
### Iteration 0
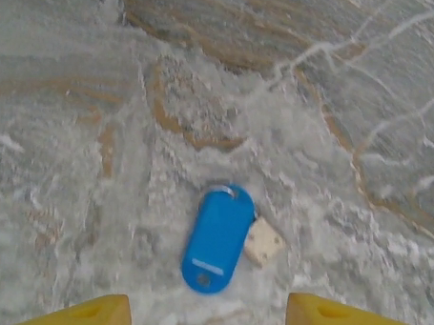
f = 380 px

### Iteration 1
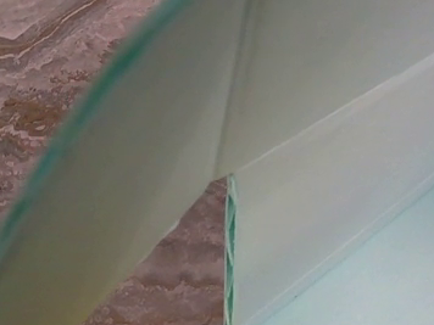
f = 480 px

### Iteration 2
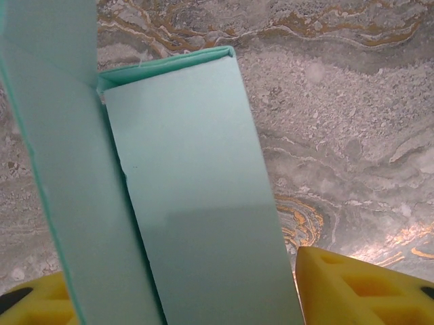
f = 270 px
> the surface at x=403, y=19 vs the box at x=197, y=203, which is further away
surface at x=403, y=19
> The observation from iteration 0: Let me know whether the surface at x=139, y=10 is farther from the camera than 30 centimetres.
No.
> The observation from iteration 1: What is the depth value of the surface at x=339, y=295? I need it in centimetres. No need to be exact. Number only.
20
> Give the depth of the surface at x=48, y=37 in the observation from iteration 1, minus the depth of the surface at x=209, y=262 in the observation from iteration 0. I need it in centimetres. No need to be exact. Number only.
12
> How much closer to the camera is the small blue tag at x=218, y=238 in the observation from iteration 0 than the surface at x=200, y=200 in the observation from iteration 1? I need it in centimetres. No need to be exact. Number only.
7
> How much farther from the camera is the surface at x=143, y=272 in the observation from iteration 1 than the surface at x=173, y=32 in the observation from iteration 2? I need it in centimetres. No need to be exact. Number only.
4
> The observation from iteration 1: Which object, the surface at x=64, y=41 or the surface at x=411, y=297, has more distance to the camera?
surface at x=64, y=41
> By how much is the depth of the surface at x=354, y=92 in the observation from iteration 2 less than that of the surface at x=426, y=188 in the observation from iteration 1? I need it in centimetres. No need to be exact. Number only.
4
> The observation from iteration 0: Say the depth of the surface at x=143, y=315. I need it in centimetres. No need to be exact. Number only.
16
